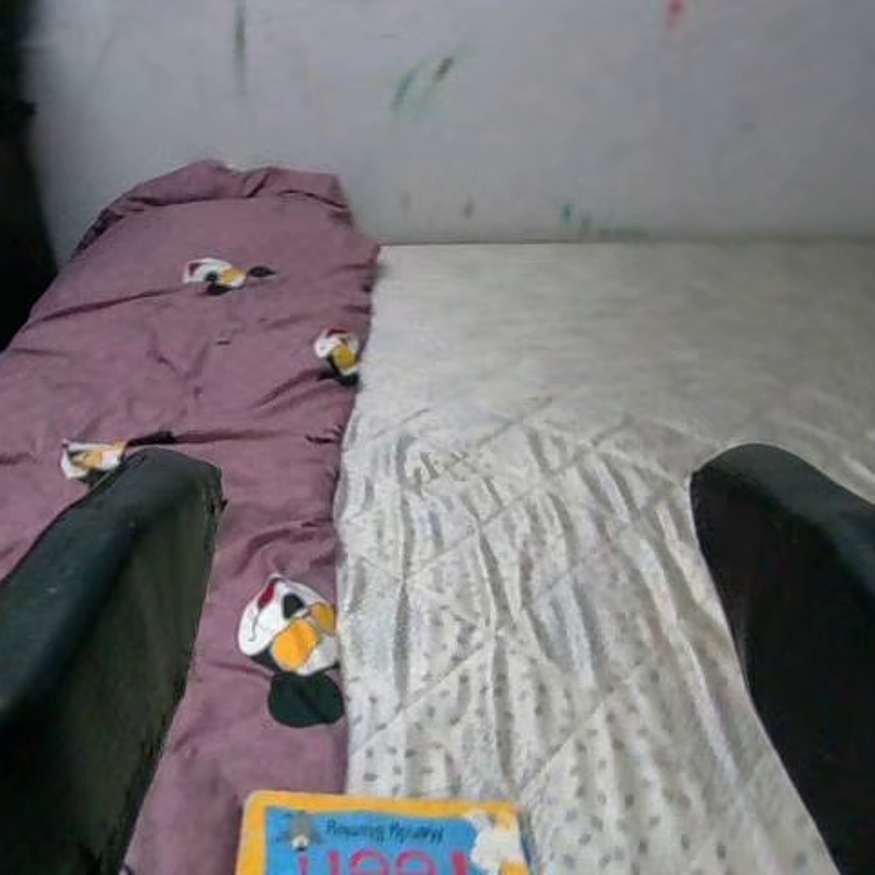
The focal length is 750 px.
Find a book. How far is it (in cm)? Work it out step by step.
Position in the image: (294, 833)
Edge pixels: (241, 833), (520, 833)
Span in the image = 520 - 241 = 279 px
Actual span: about 15.7 cm
Distance = focal length * actual span / span in the image = 750 * 15.7 / 279 = 42.2 cm
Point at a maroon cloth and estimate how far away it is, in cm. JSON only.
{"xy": [124, 354], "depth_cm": 93.6}
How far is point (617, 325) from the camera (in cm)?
107.2
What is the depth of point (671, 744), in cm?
48.1
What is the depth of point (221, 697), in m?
0.493
